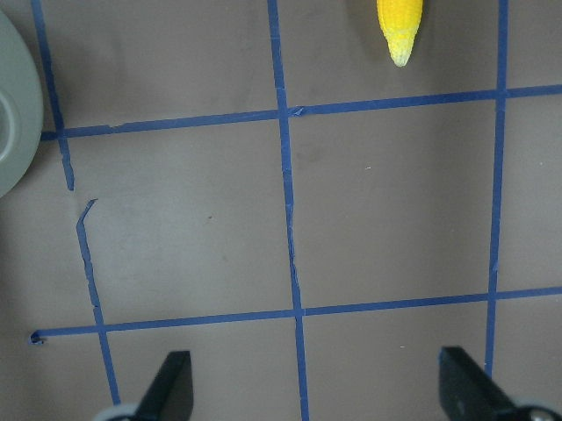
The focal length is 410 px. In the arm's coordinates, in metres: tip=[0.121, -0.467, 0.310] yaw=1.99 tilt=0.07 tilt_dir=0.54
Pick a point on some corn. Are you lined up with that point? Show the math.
Corn: pixel (399, 15)
Spot straight below the gripper: (292, 214)
Gap right in the picture ≈ 0.103 m
Gap up in the picture ≈ 0.197 m
Picture right, in the arm's axes = (cos(yaw), sin(yaw)) = (cos(1.99), sin(1.99)) = (-0.407, 0.913)
Picture up, in the arm's axes = (-sin(yaw), cos(yaw)) = (-0.913, -0.407)
Move = gap right × picture right + gap up × picture up = 0.103 × (-0.407, 0.913) + 0.197 × (-0.913, -0.407) = (-0.222, 0.014) m
Target = tip + move = (0.121, -0.467) + (-0.222, 0.014) = (-0.101, -0.453) m
Distance to move = √((-0.222)² + 0.014²) = 0.222 m
Lined up (within 0.02 m)? 0.222 ≥ 0.02, so no
